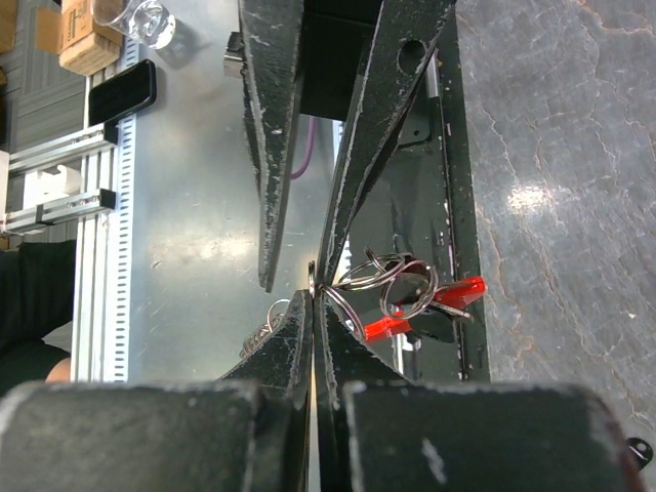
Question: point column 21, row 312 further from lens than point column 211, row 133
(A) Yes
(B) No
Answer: (A) Yes

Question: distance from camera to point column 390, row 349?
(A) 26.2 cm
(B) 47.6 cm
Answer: (B) 47.6 cm

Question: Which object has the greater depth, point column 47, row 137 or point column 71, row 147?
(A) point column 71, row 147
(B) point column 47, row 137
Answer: (B) point column 47, row 137

